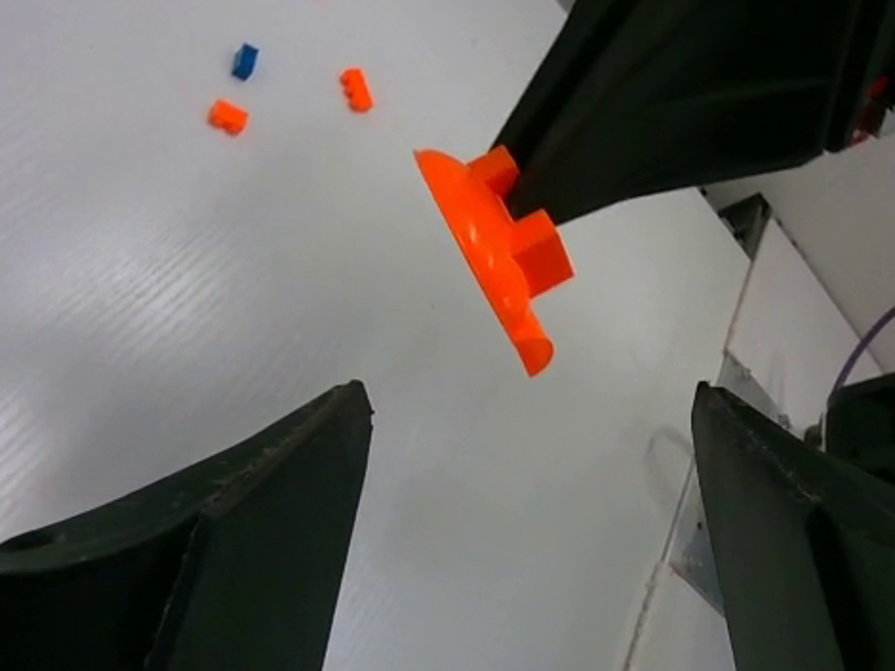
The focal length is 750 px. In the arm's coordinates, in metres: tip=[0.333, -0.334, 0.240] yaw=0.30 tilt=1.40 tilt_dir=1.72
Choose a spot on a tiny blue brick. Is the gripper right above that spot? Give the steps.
Tiny blue brick: pixel (246, 56)
Spot straight below the gripper: (166, 550)
Error right in the image ~ -0.021 m, after correcting for the viewing angle (in raw pixels, the point is right of the landing spot)
Error up in the image ~ 0.243 m
Image right, in the arm's axes = (cos(yaw), sin(yaw)) = (cos(0.30), sin(0.30)) = (0.955, 0.296)
Image up, in the arm's axes = (-sin(yaw), cos(yaw)) = (-0.296, 0.955)
Move = error right * image right + error up * image up = -0.021 * (0.955, 0.296) + 0.243 * (-0.296, 0.955) = (-0.092, 0.226) m
Goal = tip + move = (0.333, -0.334) + (-0.092, 0.226) = (0.241, -0.108) m
Distance to move = sqrt((-0.092)**2 + 0.226**2) = 0.244 m
Lined up (within 0.02 m)? 0.244 >= 0.02, so no
